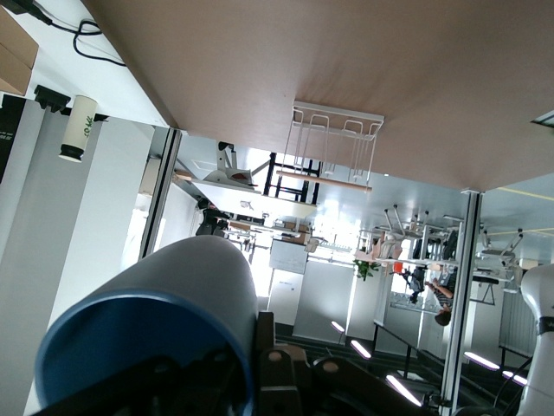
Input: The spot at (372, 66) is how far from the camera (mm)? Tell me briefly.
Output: Approximately 639 mm.
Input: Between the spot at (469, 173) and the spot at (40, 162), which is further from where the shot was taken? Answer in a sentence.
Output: The farther one is the spot at (40, 162).
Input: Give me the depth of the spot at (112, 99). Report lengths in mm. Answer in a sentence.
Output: It's about 1077 mm away.
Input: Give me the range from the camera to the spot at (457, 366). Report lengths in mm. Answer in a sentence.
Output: It's about 1247 mm away.
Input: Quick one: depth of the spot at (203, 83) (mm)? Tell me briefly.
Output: 845 mm from the camera.
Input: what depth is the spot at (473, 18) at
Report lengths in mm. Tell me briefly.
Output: Maybe 478 mm.
